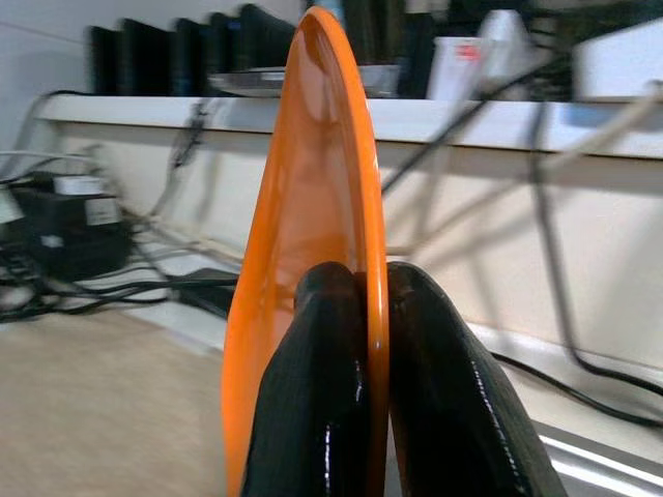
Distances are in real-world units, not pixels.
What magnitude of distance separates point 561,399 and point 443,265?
14.7 cm

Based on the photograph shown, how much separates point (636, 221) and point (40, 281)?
573 millimetres

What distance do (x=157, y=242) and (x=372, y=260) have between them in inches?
21.88

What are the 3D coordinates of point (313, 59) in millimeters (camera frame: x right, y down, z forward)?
(-5, -67, 153)

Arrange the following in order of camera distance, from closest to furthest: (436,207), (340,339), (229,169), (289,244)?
(340,339) → (289,244) → (436,207) → (229,169)

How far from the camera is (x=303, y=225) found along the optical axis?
176 millimetres

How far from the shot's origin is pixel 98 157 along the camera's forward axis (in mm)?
647

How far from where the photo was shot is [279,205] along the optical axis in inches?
8.22

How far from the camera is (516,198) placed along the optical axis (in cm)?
34.5

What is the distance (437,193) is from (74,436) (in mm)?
333

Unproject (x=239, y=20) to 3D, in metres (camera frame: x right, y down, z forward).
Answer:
(-0.116, -0.294, 0.553)

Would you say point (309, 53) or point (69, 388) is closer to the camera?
point (309, 53)

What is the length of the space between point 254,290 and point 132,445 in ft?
0.447

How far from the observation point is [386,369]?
6.6cm

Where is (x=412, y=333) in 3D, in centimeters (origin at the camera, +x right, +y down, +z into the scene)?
(1.3, 1.5, 6.5)

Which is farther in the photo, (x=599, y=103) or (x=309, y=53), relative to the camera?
(x=599, y=103)

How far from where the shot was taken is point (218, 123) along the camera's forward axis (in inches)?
18.79

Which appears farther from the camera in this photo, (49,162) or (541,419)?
(49,162)

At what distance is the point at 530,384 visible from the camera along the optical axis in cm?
35.3

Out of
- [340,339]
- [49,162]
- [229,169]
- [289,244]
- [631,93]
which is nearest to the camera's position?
[340,339]

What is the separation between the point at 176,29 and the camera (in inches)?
25.15

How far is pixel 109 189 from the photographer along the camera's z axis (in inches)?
22.63

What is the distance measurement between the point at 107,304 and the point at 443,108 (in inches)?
16.08
